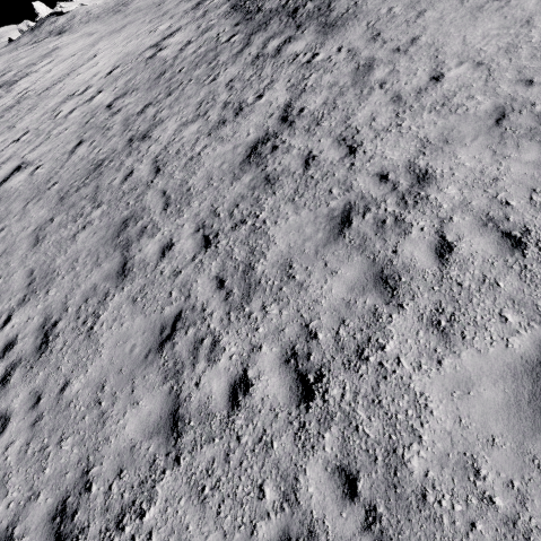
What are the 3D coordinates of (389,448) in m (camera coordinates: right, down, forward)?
(1.49, 2.26, 4.67)

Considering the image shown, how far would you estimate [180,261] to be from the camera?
806cm

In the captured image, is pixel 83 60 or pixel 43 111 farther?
pixel 83 60

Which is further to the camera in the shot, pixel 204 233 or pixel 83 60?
pixel 83 60

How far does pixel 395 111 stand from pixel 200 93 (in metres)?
7.69

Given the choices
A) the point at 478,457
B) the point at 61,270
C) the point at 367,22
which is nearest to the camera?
the point at 478,457

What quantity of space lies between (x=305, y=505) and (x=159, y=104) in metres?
14.2

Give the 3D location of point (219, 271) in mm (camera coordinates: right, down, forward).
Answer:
(-1075, 19, 7499)

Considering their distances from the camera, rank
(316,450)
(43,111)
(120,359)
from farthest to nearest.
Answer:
(43,111)
(120,359)
(316,450)

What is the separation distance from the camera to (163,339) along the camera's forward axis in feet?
22.2

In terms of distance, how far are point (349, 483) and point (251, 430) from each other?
1.48 metres

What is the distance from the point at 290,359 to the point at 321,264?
1950mm

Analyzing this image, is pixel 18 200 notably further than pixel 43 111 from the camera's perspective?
No

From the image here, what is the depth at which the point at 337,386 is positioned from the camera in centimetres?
534

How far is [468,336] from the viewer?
5.29m

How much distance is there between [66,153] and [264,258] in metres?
11.0

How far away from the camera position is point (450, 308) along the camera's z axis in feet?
18.4

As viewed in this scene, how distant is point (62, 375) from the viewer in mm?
6925

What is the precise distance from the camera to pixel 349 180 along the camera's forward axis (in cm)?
812

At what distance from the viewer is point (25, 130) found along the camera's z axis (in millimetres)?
16767

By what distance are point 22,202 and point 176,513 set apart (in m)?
11.8

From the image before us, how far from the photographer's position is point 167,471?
5.20 m

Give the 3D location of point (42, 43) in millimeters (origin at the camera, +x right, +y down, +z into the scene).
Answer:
(-22500, -22354, 34412)
